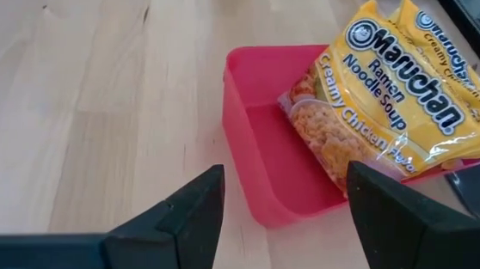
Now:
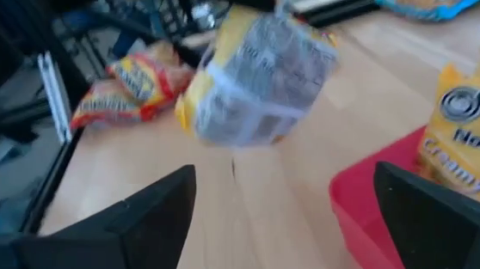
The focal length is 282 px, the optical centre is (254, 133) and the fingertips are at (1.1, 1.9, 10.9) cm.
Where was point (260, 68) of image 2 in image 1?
out of view
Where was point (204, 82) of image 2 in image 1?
out of view
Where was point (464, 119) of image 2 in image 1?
[358, 47]
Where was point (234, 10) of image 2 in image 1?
out of view
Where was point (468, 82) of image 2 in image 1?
[377, 20]
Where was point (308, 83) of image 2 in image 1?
out of view
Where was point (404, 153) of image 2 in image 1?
[303, 59]
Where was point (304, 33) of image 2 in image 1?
out of view
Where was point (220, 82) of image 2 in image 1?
out of view
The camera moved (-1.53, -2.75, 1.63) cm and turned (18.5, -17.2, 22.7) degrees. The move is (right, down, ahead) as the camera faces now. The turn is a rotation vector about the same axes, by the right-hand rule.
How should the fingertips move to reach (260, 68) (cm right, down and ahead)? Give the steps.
Same point in image 1: out of view, so can't triangulate
Depth: about 15.9 cm
Right of the camera = (x - centre x) * depth / focal length = (260 - 254) * 15.9 / 282 = 0.3 cm
Down from the camera = (y - centre y) * depth / focal length = (68 - 133) * 15.9 / 282 = -3.7 cm
From the fingertips = (right, down, depth) - fingertips = (0.3, -3.7, 15.9) - (1.1, 1.9, 10.9) = (-0.8, -5.6, 5.0) cm
Would the fingertips close on that exact spot? no
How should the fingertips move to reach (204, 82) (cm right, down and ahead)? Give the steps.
Same point in image 1: out of view, so can't triangulate
Depth: about 16.6 cm
Right of the camera = (x - centre x) * depth / focal length = (204 - 254) * 16.6 / 282 = -2.9 cm
Down from the camera = (y - centre y) * depth / focal length = (82 - 133) * 16.6 / 282 = -3.0 cm
From the fingertips = (right, down, depth) - fingertips = (-2.9, -3.0, 16.6) - (1.1, 1.9, 10.9) = (-4.0, -4.9, 5.7) cm
Would the fingertips close on that exact spot? no
